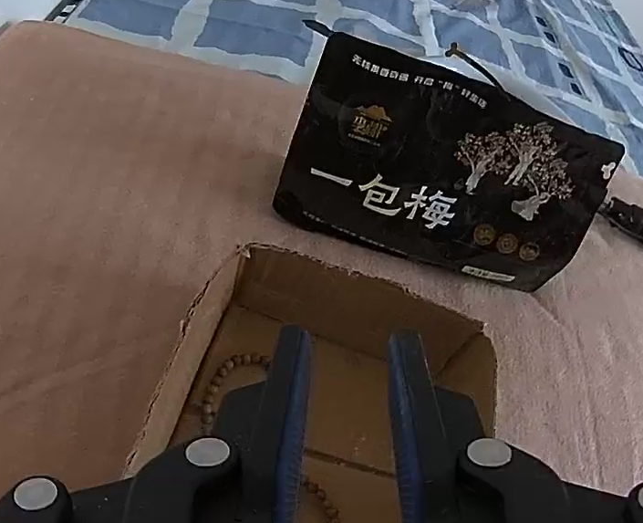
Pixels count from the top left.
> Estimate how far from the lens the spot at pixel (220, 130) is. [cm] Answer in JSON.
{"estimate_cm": 46.3}
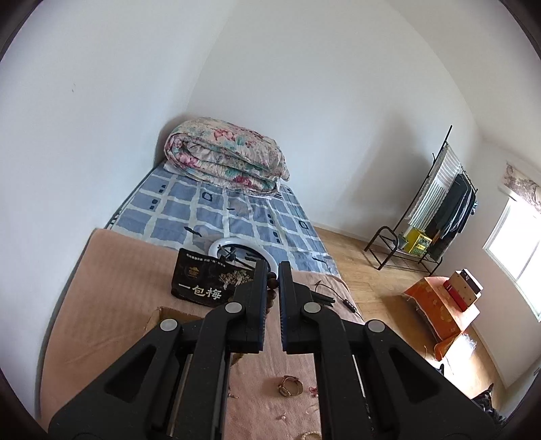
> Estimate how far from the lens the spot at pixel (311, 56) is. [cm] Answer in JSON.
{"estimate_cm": 126.7}
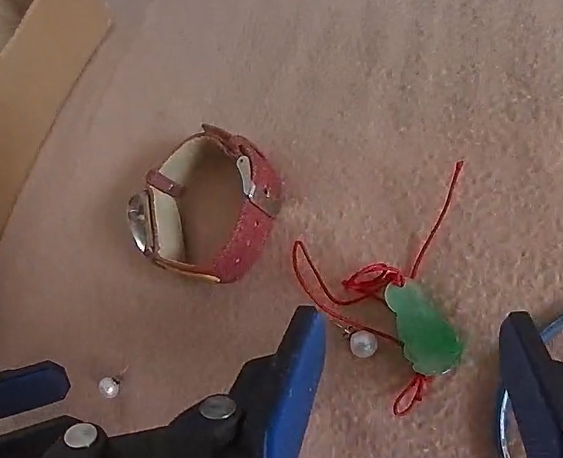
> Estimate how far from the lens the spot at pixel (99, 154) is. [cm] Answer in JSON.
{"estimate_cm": 24.8}
